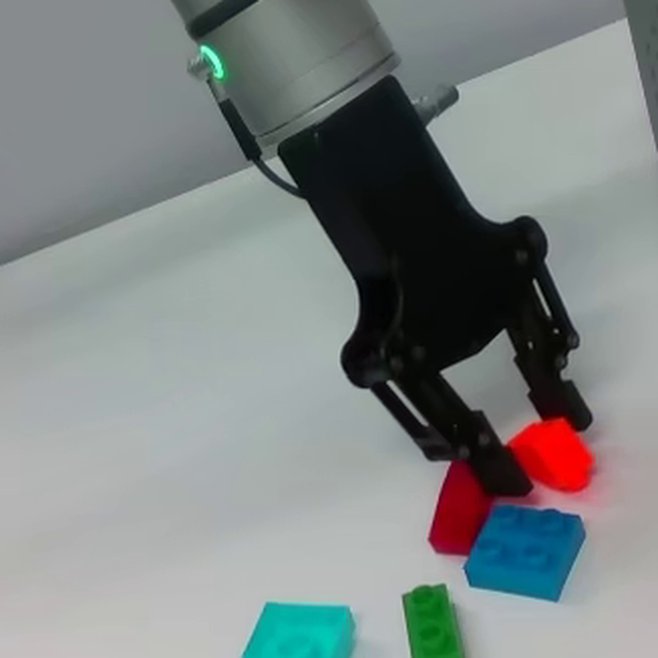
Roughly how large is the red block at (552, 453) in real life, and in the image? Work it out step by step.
Real size ≈ 2.7 cm
Opposite edges: (531, 424), (579, 489)
Size in the image = √((579 − 531)² + (489 − 424)²) = 81 px
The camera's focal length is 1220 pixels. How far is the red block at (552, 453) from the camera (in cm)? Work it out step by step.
Depth = focal length × real size / size in the image = 1220 × 2.7 / 81 = 40.7 cm
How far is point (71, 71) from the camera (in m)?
0.768
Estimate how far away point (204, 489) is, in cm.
50.7
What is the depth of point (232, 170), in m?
0.821
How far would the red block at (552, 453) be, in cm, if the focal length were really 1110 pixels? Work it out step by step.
Depth = focal length × real size / size in the image = 1110 × 2.7 / 81 = 37.0 cm
